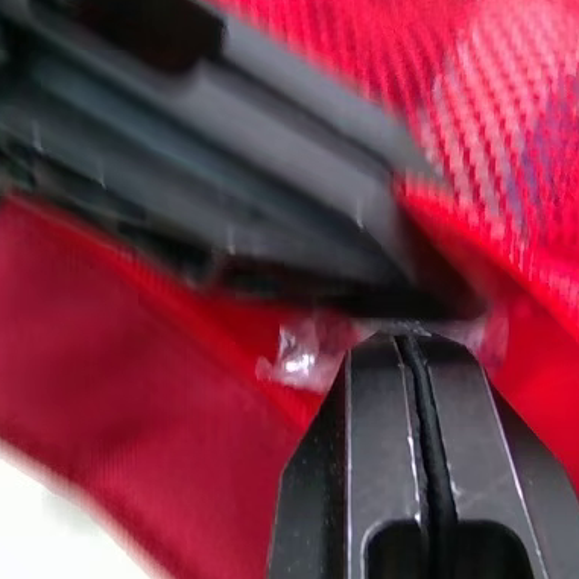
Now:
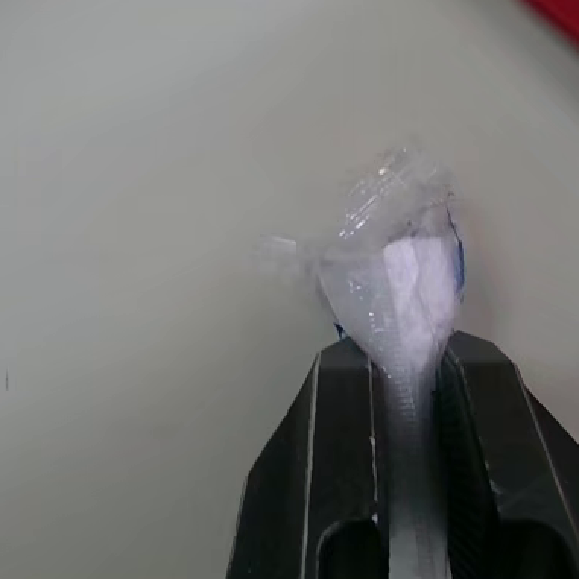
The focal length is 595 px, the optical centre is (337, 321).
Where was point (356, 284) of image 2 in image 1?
moved
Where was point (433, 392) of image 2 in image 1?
on the gripper
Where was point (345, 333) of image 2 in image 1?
on the gripper
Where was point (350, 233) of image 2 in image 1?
moved
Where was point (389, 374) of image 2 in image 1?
moved
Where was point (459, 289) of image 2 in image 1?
moved
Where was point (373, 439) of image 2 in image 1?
on the gripper
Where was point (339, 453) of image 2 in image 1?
on the gripper
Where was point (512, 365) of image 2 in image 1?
on the gripper
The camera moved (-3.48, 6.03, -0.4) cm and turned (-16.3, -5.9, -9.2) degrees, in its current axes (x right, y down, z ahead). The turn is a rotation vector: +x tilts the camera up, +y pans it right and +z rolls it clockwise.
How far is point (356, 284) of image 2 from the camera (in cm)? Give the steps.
Same point in image 1: it moved, so can't triangulate
Depth ≈ 8.6 cm
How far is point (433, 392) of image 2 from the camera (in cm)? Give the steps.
Same point in image 1: it moves with the camera, so can't triangulate
Depth ≈ 8.2 cm
